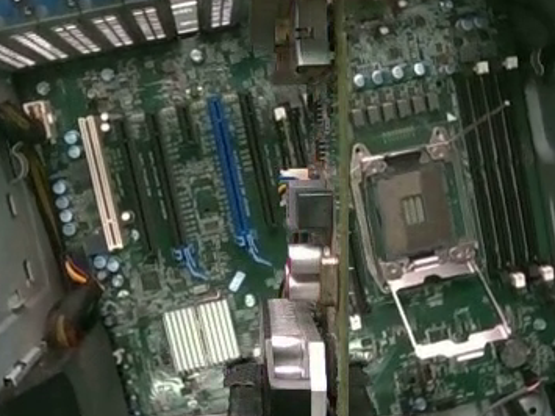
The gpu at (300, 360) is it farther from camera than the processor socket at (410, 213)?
no

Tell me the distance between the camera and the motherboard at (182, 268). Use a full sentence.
In camera coordinates, the motherboard at (182, 268) has a depth of 40.7 centimetres.

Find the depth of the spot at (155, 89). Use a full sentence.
Seen from the camera, the spot at (155, 89) lies at a depth of 39.6 centimetres.

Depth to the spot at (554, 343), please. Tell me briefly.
The camera depth at the spot at (554, 343) is 44.2 centimetres.

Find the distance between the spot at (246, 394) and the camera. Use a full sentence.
The range from the camera to the spot at (246, 394) is 13.3 centimetres.

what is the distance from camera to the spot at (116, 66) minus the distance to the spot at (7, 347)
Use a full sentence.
The distance from the camera to the spot at (116, 66) exceeds that to the spot at (7, 347) by 10.7 centimetres.

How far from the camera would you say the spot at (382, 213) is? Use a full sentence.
Along the camera's viewing axis, the spot at (382, 213) is 41.8 centimetres out.

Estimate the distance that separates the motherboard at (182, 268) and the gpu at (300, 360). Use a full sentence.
The distance of the motherboard at (182, 268) from the gpu at (300, 360) is about 29.3 centimetres.

